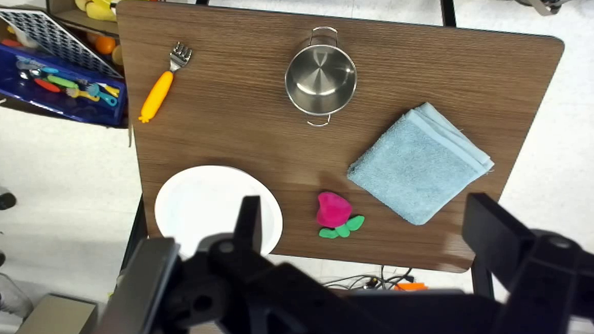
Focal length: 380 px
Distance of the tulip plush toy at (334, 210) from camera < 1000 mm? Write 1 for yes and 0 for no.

1

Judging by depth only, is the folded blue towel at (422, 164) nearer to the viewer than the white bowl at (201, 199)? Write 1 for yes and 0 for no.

1

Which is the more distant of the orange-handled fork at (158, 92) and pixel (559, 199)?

pixel (559, 199)

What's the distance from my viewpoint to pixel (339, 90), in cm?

about 54.8 cm

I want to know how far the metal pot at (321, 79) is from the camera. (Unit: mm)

about 546 mm

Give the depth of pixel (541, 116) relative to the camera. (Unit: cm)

about 125.9 cm

